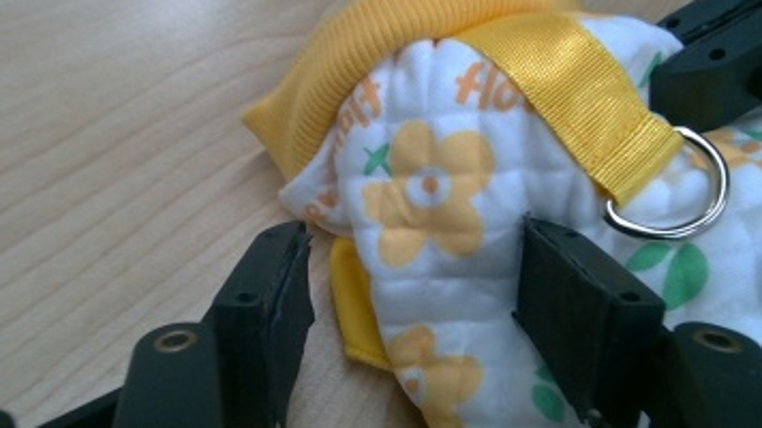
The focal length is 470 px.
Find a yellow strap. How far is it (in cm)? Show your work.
Position in the image: (546, 52)
Edge pixels: (507, 18), (656, 174)
Span in the image = sqrt((656 - 507)^2 + (174 - 18)^2) = 216 px
Actual span ≈ 4.5 cm
Distance = focal length * actual span / span in the image = 470 * 4.5 / 216 = 9.8 cm
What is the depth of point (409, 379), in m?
0.11
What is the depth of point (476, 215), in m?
0.10
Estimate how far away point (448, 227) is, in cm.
10.3
